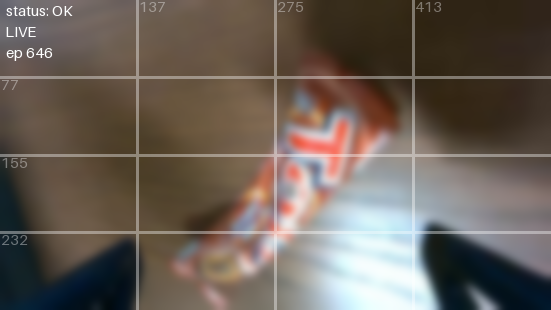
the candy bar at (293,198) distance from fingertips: 4 cm
